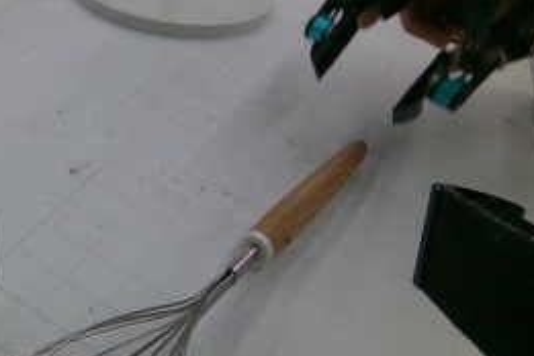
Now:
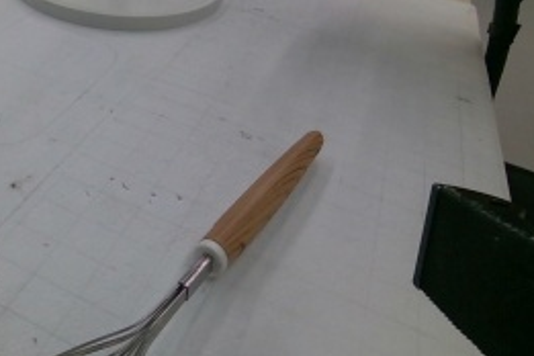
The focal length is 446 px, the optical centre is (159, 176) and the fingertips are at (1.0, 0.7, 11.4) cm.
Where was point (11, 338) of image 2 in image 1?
[69, 306]
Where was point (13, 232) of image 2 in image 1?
[71, 212]
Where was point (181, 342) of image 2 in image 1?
[225, 324]
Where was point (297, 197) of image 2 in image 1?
[340, 200]
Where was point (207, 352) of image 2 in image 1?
[251, 334]
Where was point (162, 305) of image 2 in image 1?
[211, 286]
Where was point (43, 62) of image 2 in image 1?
[101, 62]
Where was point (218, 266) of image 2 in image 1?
[263, 256]
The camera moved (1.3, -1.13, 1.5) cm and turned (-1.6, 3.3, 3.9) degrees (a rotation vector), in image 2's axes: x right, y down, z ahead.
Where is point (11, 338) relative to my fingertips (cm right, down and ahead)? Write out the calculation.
In image 1: (69, 306)
Lens distortion: small
Corrected for the turn = (69, 306) rotated by (1.6, -3.3, -3.9) degrees = (52, 301)
Parallax in x = 52 - 11 = 41 px
Pixels from centre = 52 - 159 = -107 px
Depth = (focal length * move right - pixels from centre * move ahead) / parallax = (446 * 1.3 - (-107) * 1.5) / 41 = (579.8 - (-160.5)) / 41 = 740.3 / 41 = 18.1 cm
Right of the camera = (x - centre x) * depth / focal length = (11 - 159) * 18.1 / 446 = -6.0 cm
Down from the camera = (y - centre y) * depth / focal length = (338 - 176) * 18.1 / 446 = 6.6 cm
Offset = (right, down, depth) - fingertips = (-6.0, 6.6, 18.1) - (1.0, 0.7, 11.4) = (-7.0, 5.9, 6.7) cm
Would the fingertips close on that exact spot? no
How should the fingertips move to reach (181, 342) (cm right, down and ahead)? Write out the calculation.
In image 1: (225, 324)
Lens distortion: small
Corrected for the turn = (225, 324) rotated by (1.6, -3.3, -3.9) degrees = (208, 305)
Parallax in y = 305 - 342 = -37 px
Pixels from centre = 305 - 176 = 129 px
Depth = (focal length * move down - pixels from centre * move ahead) / parallax = (446 * (-1.13) - 129 * 1.5) / (-37) = (-503.98 - 193.5) / (-37) = -697.48 / (-37) = 18.9 cm
Right of the camera = (x - centre x) * depth / focal length = (181 - 159) * 18.9 / 446 = 0.9 cm
Down from the camera = (y - centre y) * depth / focal length = (342 - 176) * 18.9 / 446 = 7.0 cm
Offset = (right, down, depth) - fingertips = (0.9, 7.0, 18.9) - (1.0, 0.7, 11.4) = (-0.1, 6.3, 7.5) cm
Would the fingertips close on that exact spot? no
